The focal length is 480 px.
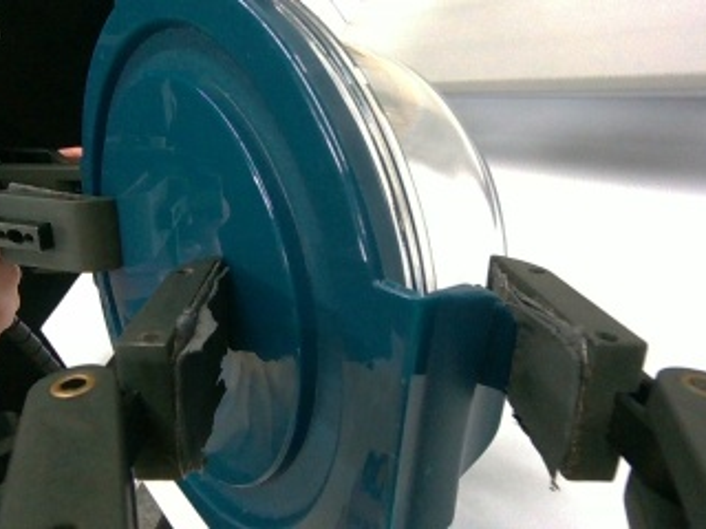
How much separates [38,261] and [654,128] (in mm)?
252

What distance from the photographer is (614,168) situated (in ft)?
0.731

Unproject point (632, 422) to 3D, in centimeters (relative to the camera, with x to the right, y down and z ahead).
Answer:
(3.9, 2.2, 7.0)

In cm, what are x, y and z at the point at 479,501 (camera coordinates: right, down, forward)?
(4.7, 8.9, 18.4)

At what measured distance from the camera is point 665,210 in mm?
202

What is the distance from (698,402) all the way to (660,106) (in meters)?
0.206

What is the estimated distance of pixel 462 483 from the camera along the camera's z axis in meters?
0.189

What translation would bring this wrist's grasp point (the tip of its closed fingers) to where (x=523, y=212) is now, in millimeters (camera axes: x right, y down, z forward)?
(81, -31, 123)

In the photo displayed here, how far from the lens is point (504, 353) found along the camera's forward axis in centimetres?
8.8

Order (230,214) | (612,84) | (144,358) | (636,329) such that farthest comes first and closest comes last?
(612,84)
(636,329)
(230,214)
(144,358)

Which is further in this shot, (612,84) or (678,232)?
(612,84)

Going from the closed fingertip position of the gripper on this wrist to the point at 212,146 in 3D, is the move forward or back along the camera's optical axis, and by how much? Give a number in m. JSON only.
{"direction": "back", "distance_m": 0.021}

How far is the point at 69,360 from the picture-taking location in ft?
1.258

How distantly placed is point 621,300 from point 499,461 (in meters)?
0.078

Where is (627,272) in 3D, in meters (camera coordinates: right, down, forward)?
(0.108, 0.003, 0.198)

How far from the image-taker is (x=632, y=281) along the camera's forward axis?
0.195m

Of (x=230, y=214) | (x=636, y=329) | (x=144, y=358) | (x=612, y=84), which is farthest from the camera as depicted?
(x=612, y=84)

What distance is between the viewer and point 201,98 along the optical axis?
93mm

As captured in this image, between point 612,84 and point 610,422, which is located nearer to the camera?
point 610,422

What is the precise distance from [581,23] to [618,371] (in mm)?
249

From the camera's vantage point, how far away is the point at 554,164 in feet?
0.787

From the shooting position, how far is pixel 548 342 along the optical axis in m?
0.079

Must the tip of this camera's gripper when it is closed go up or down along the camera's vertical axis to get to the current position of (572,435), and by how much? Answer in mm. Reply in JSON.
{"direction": "down", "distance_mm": 19}

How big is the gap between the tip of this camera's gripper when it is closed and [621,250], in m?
0.142

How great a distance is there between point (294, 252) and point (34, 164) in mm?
189

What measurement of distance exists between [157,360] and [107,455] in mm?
15

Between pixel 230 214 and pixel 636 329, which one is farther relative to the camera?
pixel 636 329
